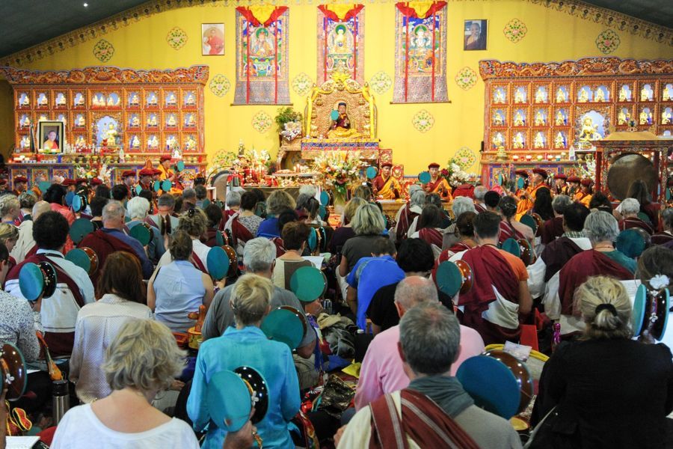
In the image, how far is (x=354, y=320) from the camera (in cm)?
636

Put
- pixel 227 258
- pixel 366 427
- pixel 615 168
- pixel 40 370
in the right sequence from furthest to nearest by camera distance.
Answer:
pixel 615 168 > pixel 227 258 > pixel 40 370 > pixel 366 427

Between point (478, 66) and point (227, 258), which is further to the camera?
point (478, 66)

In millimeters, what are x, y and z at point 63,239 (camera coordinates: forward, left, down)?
(4723, 1804, 101)

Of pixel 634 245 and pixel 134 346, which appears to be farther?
pixel 634 245

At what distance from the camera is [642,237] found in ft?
18.4

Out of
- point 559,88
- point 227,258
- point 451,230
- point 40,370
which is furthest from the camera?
point 559,88

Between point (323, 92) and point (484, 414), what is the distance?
15.8m

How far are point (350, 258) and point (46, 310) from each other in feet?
7.80

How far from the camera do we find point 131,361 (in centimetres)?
237

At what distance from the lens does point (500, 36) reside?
17516 mm

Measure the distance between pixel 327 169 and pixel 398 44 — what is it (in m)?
6.33

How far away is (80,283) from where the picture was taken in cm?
454

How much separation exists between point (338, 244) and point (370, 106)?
10653 millimetres

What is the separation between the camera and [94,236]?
19.2ft

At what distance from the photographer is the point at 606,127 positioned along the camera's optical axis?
651 inches

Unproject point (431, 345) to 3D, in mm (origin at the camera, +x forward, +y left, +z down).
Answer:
(2273, -301, 384)

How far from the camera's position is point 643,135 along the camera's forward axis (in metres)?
11.3

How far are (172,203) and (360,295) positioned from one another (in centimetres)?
359

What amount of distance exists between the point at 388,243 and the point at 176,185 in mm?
10398

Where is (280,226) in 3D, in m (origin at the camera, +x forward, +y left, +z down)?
(6.70, 0.53, 0.02)

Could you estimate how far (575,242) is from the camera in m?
5.55

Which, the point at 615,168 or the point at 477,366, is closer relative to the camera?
the point at 477,366
